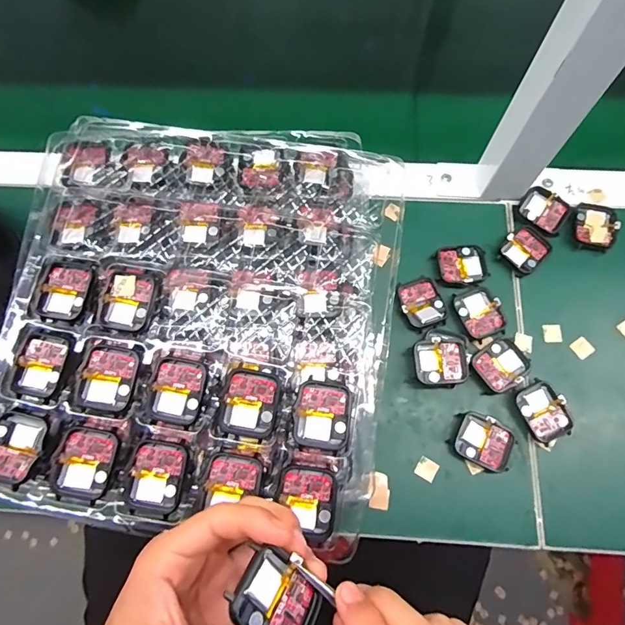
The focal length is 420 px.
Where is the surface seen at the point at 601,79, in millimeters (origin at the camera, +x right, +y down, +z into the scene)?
(192, -155, 279)

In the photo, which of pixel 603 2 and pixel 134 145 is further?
pixel 134 145

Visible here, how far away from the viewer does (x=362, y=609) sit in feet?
0.656

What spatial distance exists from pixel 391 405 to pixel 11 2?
855 millimetres

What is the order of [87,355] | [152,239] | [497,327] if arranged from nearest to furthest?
1. [87,355]
2. [152,239]
3. [497,327]

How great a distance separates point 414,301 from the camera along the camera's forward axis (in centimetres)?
37.8

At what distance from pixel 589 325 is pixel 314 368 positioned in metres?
0.257

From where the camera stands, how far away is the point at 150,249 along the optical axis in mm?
327

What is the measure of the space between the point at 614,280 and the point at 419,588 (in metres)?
0.414

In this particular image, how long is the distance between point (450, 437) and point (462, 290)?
12.7 cm

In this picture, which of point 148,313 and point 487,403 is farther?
point 487,403

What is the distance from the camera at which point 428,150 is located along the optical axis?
18.24 inches

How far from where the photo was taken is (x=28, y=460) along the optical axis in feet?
0.923

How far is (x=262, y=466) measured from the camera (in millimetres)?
284

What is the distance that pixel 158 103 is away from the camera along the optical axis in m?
0.484

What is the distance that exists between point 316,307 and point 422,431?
0.462ft

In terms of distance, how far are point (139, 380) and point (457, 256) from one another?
0.288 m

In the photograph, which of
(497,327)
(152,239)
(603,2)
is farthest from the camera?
(497,327)

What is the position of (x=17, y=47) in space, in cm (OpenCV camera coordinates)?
(-51.5, -46.5, 73.4)

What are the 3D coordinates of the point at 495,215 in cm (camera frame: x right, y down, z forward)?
(17.7, -9.4, 40.8)

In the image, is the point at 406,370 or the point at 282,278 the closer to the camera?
the point at 282,278

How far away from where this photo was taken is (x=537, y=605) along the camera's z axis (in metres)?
0.944

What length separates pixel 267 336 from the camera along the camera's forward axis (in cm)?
30.9
